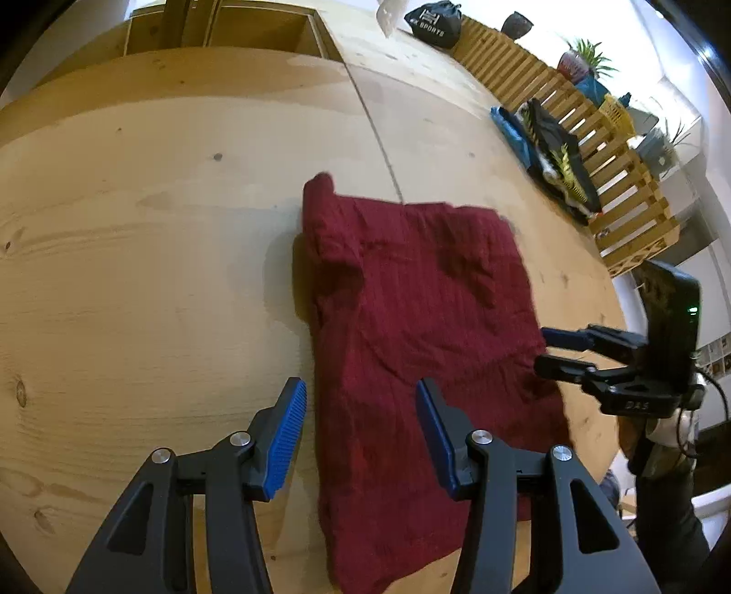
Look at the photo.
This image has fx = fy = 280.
- Can you tell how far the dark red garment at 411,320 is from the camera (cm)?
= 16
- Can you tell how far the wooden table at 136,273 is from the camera (cm)?
= 12
- please estimate depth for the spot at pixel 428,422
Measure in cm.
= 9
- Give the depth of the spot at pixel 373,183 relative to the camera. Measure in cm.
= 22
- depth from camera for the spot at pixel 516,216
Measure in cm.
= 32
